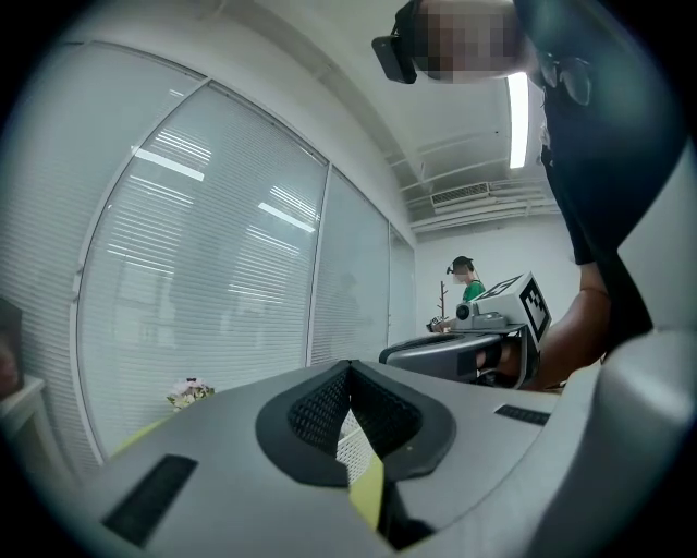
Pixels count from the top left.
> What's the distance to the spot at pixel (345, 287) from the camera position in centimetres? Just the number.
128.8
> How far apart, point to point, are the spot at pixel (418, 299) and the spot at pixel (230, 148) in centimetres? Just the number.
303.7
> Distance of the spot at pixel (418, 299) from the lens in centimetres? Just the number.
276.6
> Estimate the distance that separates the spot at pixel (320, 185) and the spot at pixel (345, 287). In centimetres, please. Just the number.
81.9
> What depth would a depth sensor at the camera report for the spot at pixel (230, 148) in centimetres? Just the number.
61.8
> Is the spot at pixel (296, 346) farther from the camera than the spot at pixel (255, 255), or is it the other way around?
spot at pixel (296, 346)
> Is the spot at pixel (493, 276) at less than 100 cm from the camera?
nope
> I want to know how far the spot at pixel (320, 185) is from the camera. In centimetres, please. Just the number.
115.7
